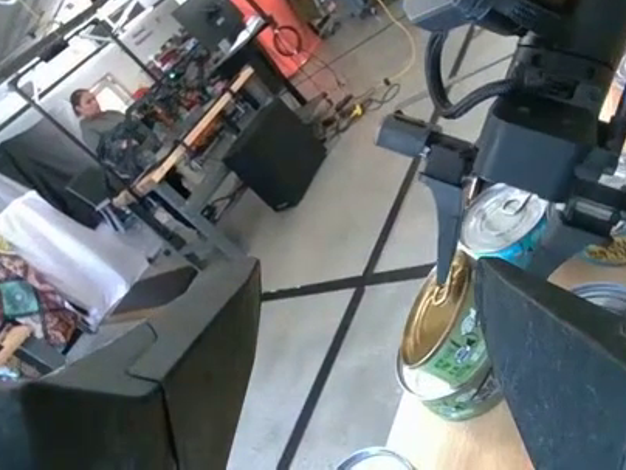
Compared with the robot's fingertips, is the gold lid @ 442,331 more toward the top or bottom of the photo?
bottom
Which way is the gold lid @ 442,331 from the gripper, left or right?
right
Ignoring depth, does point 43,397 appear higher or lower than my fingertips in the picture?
lower
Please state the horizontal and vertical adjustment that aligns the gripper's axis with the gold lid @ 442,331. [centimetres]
right by 7cm, then down by 15cm
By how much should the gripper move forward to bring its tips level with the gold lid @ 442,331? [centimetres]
around 19cm
